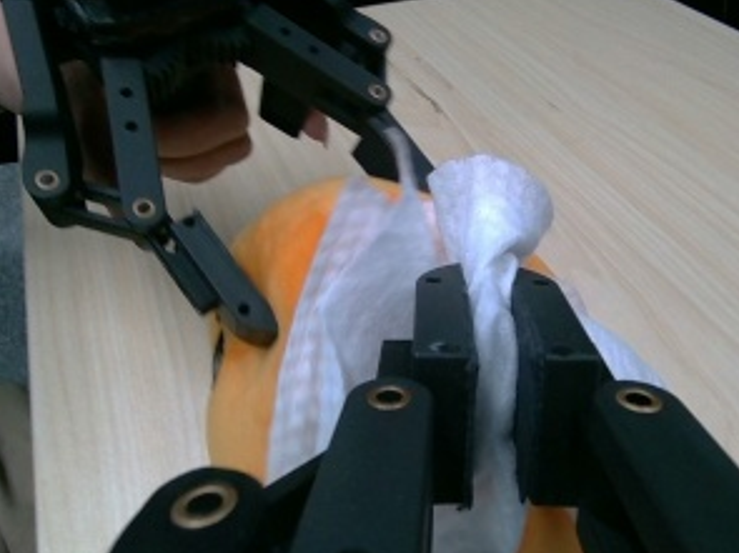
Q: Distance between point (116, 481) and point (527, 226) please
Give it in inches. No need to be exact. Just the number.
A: 7
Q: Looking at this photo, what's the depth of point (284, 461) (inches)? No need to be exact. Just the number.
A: 4
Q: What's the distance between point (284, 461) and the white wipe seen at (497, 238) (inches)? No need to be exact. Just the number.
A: 2
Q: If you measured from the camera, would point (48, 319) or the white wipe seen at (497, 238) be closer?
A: white wipe seen at (497, 238)
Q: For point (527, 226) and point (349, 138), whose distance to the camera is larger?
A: point (349, 138)
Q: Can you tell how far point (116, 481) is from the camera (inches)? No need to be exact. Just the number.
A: 8
